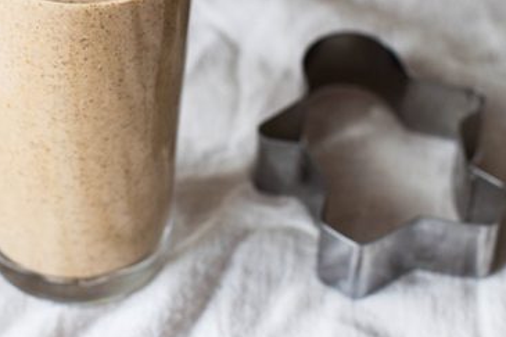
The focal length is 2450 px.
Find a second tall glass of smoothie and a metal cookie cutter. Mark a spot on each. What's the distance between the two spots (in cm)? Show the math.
Second tall glass of smoothie: at (78, 60), depth ≈ 62.3 cm
Metal cookie cutter: at (419, 118), depth ≈ 74.1 cm
Offset across the image ≈ 10.5 cm
Depth offset = 74.1 - 62.3 = 11.8 cm
Distance = √(offset across the image² + depth offset²) = √(10.5² + 11.8²) = 15.8 cm
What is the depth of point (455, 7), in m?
0.788
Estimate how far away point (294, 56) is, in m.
0.762
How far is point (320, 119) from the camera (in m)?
0.746
